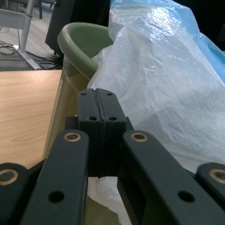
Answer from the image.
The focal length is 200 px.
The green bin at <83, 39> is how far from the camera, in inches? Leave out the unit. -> 9.4
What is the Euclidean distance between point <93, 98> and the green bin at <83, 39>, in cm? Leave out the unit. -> 15.7
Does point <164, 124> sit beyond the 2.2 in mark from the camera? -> yes
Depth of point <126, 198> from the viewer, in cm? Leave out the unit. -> 7.8
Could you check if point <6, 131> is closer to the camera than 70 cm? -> yes
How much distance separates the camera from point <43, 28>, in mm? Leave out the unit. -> 2937
